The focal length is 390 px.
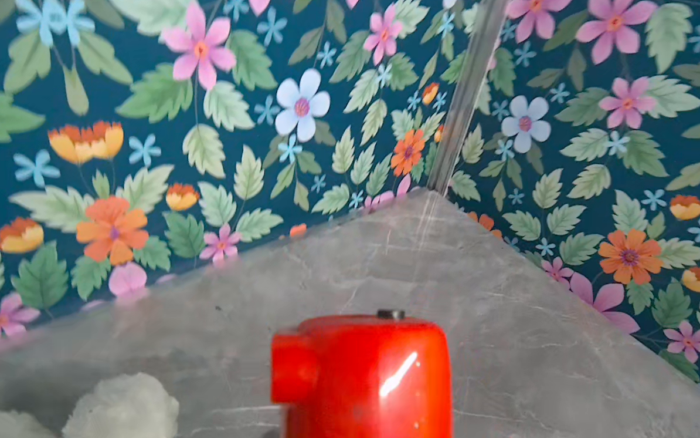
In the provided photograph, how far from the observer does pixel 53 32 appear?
35.4 centimetres

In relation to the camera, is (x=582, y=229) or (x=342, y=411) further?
(x=582, y=229)

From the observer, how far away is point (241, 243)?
594 millimetres

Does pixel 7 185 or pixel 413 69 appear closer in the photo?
pixel 7 185

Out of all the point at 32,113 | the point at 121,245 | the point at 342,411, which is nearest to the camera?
the point at 342,411

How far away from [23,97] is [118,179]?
0.105 m

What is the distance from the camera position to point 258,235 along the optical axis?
23.98 inches

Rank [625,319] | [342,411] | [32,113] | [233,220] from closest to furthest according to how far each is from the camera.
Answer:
[342,411], [32,113], [233,220], [625,319]

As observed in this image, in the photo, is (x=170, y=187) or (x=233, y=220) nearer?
(x=170, y=187)

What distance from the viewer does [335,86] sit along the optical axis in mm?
563

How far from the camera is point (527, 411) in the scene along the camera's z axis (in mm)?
439

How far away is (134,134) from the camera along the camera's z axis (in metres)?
0.433

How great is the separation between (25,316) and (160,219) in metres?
0.167

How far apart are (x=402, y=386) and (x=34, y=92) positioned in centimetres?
42.5

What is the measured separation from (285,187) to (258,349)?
0.232m

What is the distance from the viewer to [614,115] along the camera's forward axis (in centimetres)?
58.0

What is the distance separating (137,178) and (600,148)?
64.2 cm

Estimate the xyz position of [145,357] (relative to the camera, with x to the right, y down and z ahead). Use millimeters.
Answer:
(-219, 141, 424)

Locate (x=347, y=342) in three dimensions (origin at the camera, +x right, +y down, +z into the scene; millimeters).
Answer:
(0, 22, 72)

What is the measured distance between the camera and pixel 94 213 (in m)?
0.445

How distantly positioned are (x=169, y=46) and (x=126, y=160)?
4.70 inches

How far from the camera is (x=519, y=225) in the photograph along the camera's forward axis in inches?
28.80

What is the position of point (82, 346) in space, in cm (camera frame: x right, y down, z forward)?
(-28.3, 12.9, 42.4)
